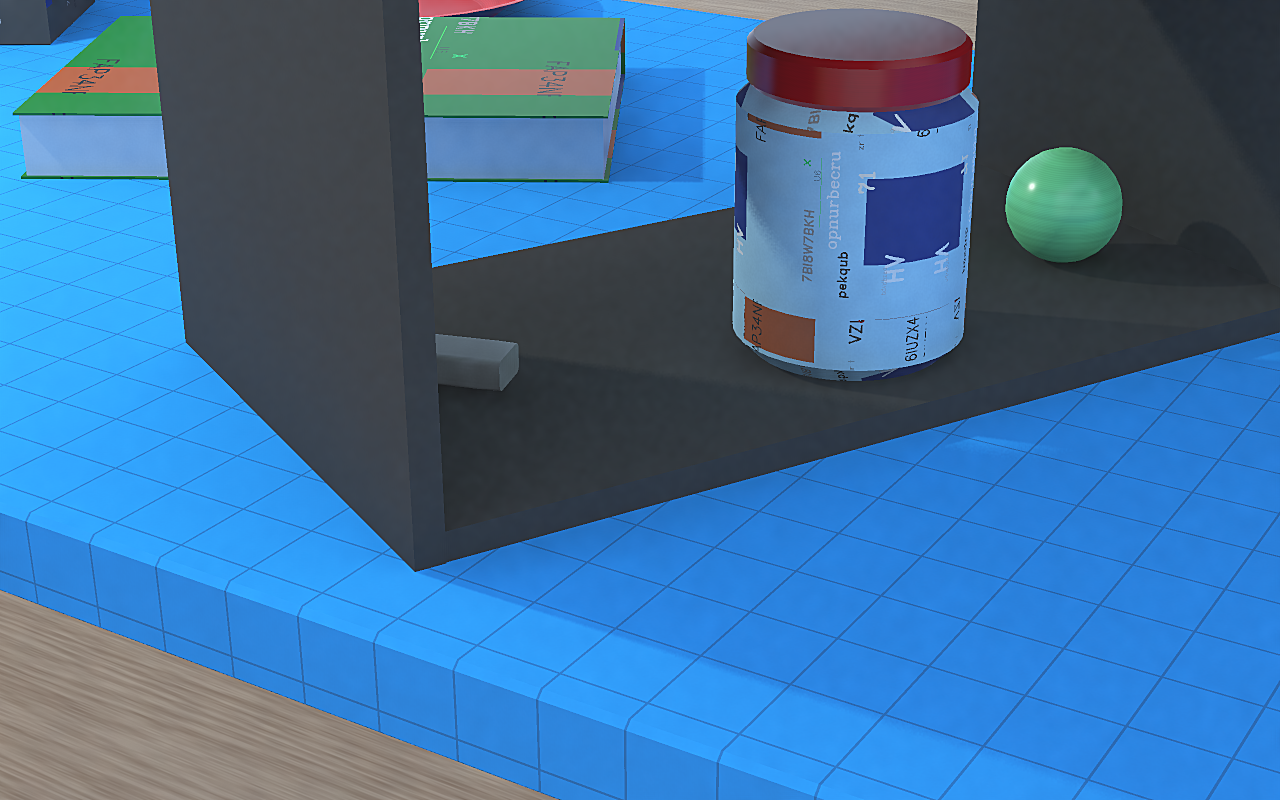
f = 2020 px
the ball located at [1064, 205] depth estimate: 27 inches
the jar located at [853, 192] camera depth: 23 inches
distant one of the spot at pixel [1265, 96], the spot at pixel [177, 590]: The spot at pixel [1265, 96]
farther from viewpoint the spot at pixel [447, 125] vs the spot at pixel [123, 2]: The spot at pixel [123, 2]
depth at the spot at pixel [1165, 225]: 29 inches
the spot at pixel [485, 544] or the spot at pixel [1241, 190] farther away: The spot at pixel [1241, 190]
